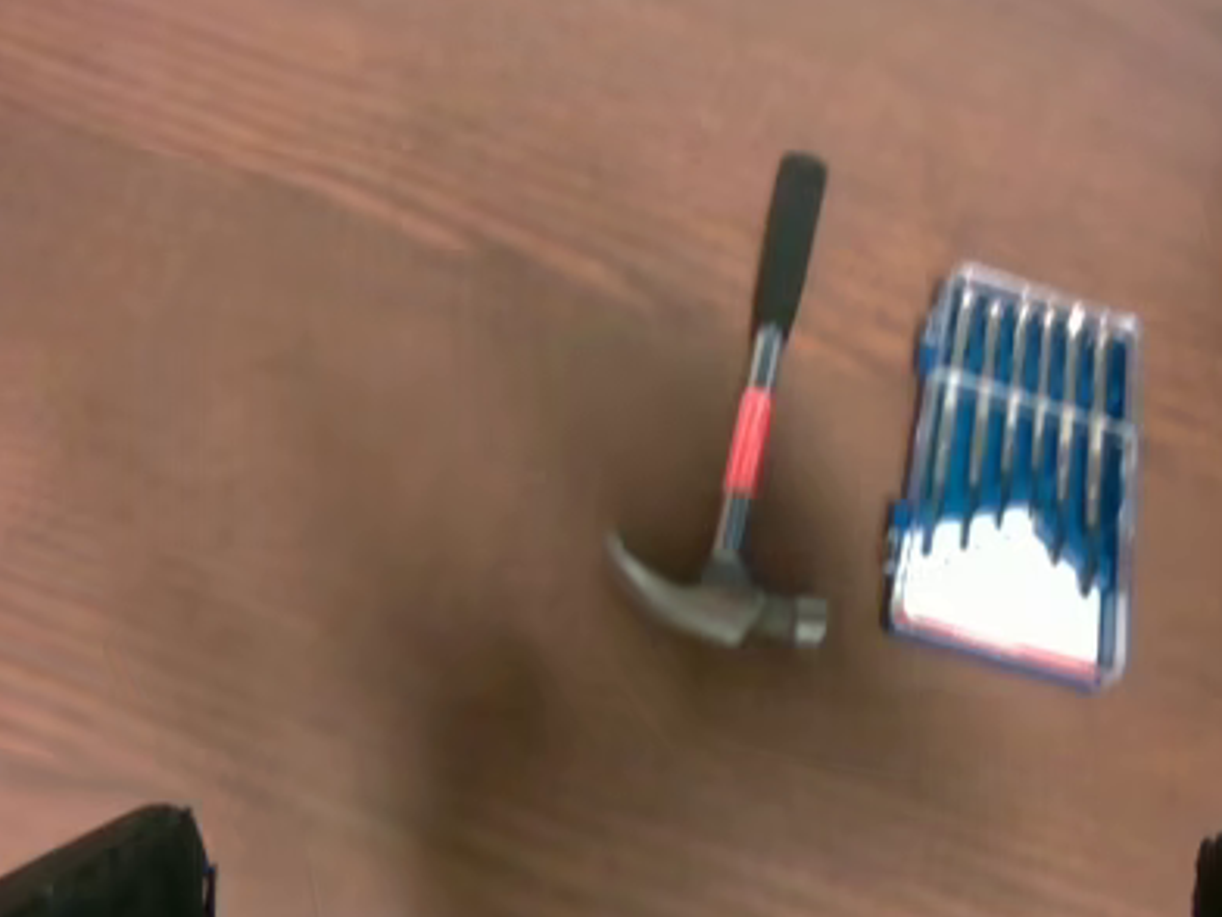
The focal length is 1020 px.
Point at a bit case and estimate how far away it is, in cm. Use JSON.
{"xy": [1017, 509], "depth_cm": 31.3}
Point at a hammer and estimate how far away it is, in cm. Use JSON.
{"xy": [718, 606], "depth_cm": 27.5}
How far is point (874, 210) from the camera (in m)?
0.37
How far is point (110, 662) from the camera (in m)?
0.26
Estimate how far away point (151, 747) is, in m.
0.25
